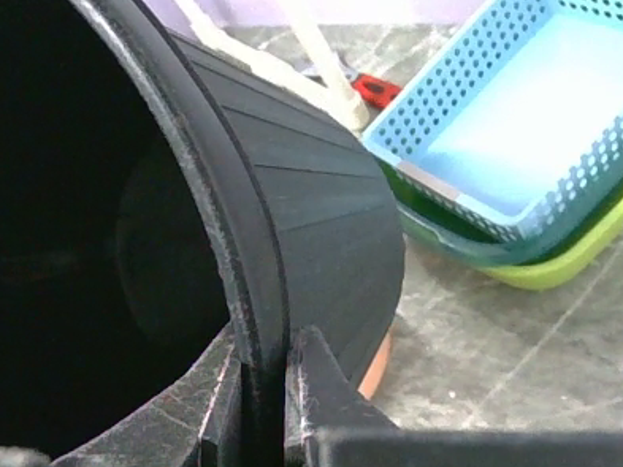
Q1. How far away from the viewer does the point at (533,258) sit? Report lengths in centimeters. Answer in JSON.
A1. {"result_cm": 58.9}

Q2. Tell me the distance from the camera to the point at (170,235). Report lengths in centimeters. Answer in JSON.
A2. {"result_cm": 30.9}

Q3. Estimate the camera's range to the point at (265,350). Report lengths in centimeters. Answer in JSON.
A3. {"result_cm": 11.9}

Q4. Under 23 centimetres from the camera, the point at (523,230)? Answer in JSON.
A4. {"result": false}

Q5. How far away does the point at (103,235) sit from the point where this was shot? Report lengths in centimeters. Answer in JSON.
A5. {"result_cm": 30.5}

